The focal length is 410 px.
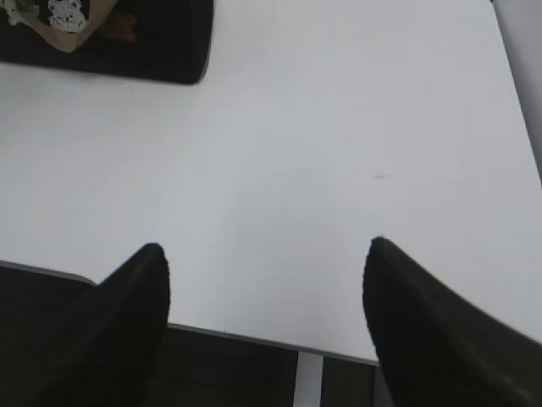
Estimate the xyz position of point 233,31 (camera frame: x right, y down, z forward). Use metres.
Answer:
(-0.049, -0.194, 0.518)

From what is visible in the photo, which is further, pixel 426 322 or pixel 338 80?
pixel 338 80

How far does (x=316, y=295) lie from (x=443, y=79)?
324 millimetres

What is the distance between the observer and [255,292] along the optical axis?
0.355 m

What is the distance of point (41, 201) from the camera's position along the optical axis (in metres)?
0.377

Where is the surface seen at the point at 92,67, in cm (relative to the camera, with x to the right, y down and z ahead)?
(-19.5, -13.1, 45.3)

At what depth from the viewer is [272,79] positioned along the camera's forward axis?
484 mm

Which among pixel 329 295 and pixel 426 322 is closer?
pixel 426 322

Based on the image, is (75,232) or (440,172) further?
(440,172)

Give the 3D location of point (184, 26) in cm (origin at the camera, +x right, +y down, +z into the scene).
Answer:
(-8.8, -16.1, 41.6)

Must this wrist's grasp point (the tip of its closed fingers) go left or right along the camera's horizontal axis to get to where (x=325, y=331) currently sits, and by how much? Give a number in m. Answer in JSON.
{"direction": "right", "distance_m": 0.045}

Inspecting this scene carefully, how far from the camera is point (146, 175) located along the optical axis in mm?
402

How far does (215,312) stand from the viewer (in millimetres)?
343

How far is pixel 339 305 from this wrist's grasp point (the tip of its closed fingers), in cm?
25.4

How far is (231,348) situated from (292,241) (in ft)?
0.357

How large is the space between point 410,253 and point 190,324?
20.8 cm

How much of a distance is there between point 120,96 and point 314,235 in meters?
0.254

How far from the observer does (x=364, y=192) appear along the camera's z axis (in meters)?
0.419

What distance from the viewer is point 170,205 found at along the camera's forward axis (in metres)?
0.389

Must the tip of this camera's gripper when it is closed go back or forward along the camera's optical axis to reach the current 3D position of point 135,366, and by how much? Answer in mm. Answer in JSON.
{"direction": "back", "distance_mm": 28}

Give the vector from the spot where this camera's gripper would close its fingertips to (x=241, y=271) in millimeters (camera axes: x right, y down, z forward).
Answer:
(-26, 47, 242)

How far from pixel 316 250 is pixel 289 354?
9.4cm

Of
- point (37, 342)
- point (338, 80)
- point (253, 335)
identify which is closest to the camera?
point (37, 342)

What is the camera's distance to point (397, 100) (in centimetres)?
48.8

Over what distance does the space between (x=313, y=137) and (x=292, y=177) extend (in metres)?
0.058

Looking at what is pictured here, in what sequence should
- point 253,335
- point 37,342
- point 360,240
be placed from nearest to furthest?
point 37,342 < point 253,335 < point 360,240

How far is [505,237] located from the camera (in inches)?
16.07
